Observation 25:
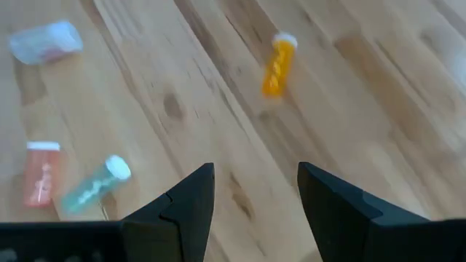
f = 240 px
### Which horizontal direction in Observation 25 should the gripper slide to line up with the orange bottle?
Left

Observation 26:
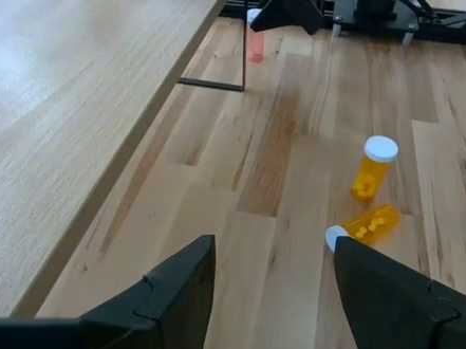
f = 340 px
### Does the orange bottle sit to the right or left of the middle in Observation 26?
Right

